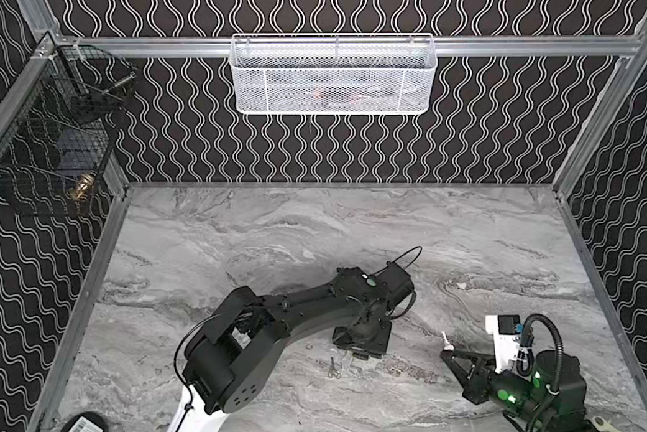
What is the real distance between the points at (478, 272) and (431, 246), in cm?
12.4
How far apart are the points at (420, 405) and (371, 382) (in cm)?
9.9
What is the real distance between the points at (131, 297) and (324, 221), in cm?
48.1
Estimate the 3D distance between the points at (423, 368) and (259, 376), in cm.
49.5
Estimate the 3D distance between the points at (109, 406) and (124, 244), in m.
0.393
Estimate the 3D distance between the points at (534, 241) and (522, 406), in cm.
52.2
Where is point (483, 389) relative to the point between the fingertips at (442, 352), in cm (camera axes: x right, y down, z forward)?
3.7, 3.3, -9.4
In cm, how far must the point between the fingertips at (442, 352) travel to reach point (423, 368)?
12.1
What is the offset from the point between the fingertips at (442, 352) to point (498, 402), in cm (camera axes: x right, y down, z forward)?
6.1, 5.4, -9.2
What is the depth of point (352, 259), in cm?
108.3
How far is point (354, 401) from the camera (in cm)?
87.8
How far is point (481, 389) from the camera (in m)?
0.715
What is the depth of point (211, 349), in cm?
55.7
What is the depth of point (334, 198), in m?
1.208
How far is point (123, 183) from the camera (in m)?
1.243
